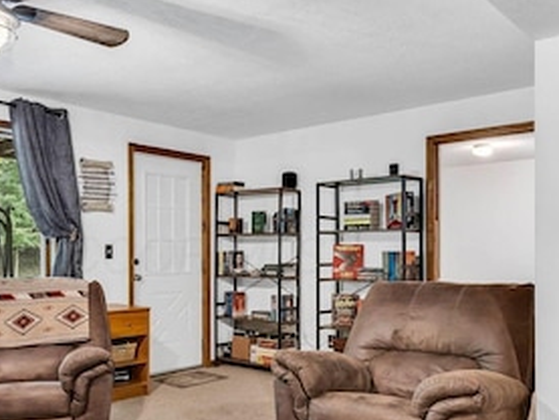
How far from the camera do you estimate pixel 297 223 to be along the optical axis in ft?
19.3

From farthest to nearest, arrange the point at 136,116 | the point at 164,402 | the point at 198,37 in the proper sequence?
the point at 136,116 > the point at 164,402 > the point at 198,37

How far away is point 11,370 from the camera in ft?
10.5

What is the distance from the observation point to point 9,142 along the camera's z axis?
14.5 feet

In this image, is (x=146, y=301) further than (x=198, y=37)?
Yes

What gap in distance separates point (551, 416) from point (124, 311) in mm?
2986

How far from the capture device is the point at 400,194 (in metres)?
5.04

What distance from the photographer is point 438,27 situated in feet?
11.2

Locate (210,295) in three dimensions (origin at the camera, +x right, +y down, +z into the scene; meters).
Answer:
(-0.71, 0.87, 6.03)

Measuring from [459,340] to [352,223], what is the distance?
7.58 ft

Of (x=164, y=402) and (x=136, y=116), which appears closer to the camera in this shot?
(x=164, y=402)

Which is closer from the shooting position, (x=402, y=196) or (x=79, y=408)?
(x=79, y=408)

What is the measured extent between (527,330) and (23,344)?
2.65 meters

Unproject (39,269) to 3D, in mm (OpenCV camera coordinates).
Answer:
(-1882, 466, 4548)

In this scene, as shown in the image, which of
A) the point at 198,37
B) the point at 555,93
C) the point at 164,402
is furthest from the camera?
the point at 164,402

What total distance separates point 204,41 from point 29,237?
216 centimetres

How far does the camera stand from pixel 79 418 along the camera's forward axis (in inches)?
113

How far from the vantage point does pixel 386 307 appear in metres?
3.47

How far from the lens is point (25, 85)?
13.8ft

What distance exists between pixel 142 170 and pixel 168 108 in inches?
29.4

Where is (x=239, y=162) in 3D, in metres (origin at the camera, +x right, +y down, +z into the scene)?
(-0.45, -0.48, 6.44)

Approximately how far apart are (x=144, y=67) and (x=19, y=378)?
2.06 metres

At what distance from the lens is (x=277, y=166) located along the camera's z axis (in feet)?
20.0
